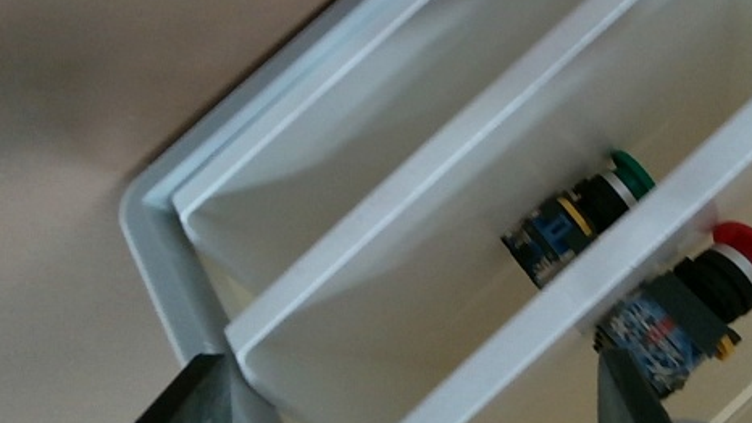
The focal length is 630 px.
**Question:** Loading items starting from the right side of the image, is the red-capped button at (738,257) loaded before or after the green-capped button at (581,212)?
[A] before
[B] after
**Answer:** [A] before

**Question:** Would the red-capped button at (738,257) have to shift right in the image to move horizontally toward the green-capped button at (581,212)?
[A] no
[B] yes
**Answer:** [A] no

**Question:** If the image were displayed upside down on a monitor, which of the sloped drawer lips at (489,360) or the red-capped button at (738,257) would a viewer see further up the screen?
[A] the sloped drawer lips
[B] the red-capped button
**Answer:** [A] the sloped drawer lips

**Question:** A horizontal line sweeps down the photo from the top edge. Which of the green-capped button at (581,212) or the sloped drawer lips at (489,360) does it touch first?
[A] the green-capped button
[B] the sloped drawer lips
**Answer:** [A] the green-capped button

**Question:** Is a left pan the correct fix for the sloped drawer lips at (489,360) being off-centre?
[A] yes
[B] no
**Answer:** [B] no

